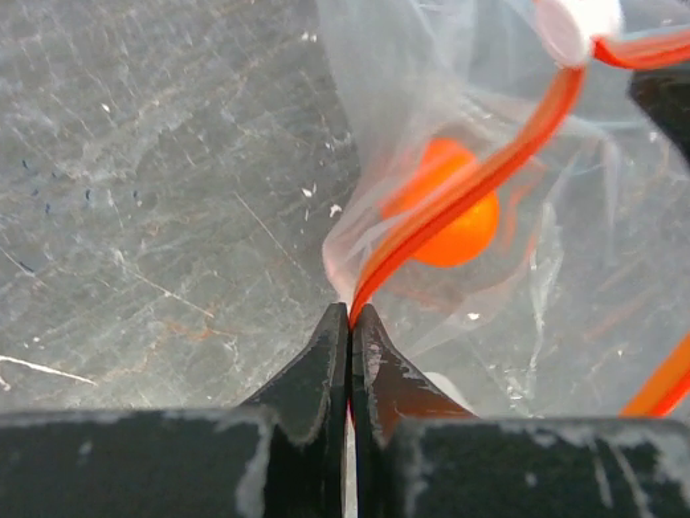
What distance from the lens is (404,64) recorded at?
1.408ft

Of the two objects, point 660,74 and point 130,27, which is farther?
point 130,27

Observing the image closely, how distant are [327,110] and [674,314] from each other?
359mm

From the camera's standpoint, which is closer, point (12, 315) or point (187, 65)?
point (12, 315)

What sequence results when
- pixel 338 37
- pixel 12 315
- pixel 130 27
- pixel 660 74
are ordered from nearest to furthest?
pixel 660 74 < pixel 12 315 < pixel 130 27 < pixel 338 37

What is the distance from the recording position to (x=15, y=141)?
0.363m

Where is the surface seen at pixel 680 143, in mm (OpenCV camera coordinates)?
(103, -35, 154)

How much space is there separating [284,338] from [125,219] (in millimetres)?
143

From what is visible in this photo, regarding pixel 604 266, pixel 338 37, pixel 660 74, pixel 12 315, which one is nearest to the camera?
pixel 660 74

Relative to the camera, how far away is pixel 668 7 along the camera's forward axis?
49.2 centimetres

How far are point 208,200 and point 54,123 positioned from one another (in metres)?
0.120

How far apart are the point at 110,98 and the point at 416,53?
24.5 centimetres

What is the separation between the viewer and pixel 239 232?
1.272 ft

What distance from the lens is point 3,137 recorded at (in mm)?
362

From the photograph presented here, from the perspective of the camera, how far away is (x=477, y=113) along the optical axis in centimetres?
43.3

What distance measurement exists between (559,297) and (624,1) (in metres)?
0.299

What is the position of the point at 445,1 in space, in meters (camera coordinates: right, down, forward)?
(0.088, -0.224, 0.440)

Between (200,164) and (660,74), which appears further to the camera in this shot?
(200,164)

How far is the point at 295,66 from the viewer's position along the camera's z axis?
0.409 metres

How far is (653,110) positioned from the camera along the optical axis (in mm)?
157

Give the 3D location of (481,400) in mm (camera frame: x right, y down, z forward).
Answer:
(109, 113, 413)

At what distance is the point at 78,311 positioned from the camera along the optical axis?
0.360 m

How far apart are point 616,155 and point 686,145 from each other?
13.73 inches
